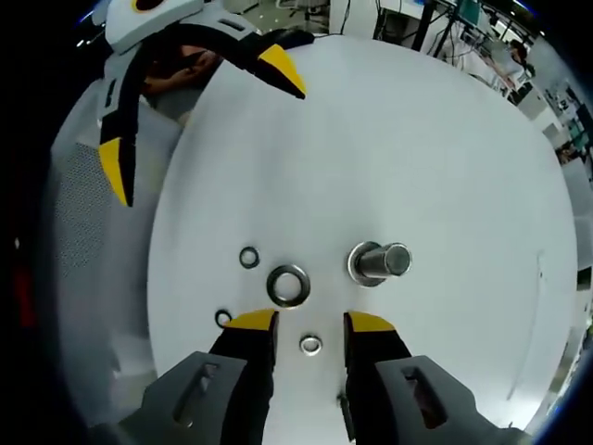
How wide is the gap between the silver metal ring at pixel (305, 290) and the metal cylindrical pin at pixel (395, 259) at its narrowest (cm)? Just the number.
4
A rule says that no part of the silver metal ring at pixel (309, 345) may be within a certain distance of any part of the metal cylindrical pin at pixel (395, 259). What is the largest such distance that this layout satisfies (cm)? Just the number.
6
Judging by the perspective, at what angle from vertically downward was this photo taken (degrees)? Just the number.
15
